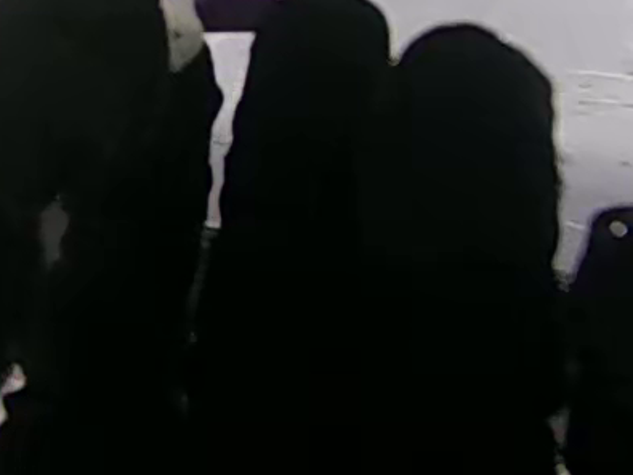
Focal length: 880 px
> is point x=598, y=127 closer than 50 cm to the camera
yes
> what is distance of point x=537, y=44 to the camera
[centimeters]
22.6 cm
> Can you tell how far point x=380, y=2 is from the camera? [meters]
0.222 m
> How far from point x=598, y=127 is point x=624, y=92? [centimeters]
2.4 cm
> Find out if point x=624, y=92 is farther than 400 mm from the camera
no
